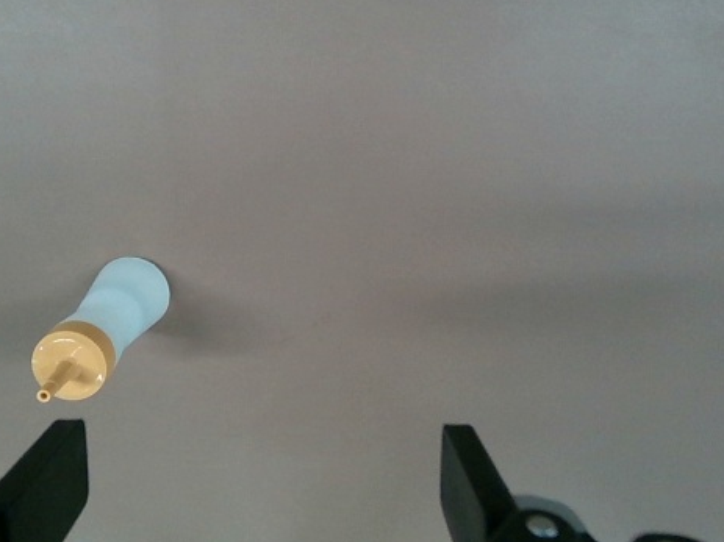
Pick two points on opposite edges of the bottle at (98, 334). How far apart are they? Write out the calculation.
Physical span ≈ 4.6 cm
Edge pixels: (74, 313), (121, 354)
Span in the image = √((121 − 74)² + (354 − 313)²) = 62 px
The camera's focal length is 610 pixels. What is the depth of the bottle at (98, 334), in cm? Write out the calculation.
Depth = focal length × physical span ÷ span in the image = 610 × 4.6 ÷ 62 = 45.3 cm
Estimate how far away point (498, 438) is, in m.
0.601
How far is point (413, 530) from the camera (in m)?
0.624
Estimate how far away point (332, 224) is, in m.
0.556
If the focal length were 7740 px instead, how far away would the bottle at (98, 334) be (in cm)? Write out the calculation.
Depth = focal length × physical span ÷ span in the image = 7740 × 4.6 ÷ 62 = 574.3 cm
